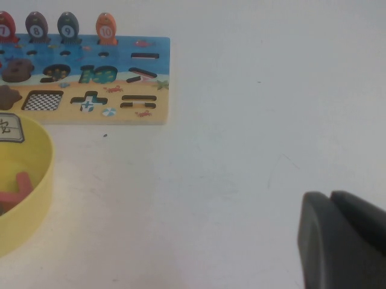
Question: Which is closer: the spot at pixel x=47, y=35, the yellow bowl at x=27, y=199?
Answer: yellow bowl at x=27, y=199

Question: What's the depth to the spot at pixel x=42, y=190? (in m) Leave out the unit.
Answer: 0.240

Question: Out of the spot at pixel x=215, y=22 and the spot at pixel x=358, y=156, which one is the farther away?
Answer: spot at pixel x=215, y=22

